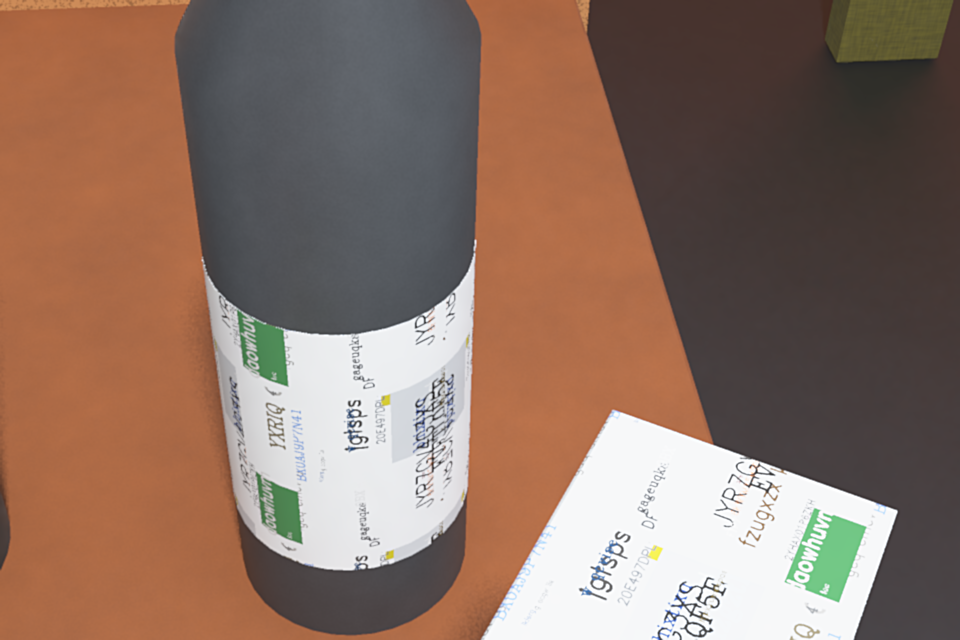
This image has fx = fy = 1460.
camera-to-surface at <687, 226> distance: 1.721 metres
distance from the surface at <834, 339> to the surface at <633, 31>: 0.637 metres
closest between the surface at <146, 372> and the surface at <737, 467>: the surface at <737, 467>
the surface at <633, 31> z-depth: 2.032 metres
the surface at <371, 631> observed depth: 0.548 metres
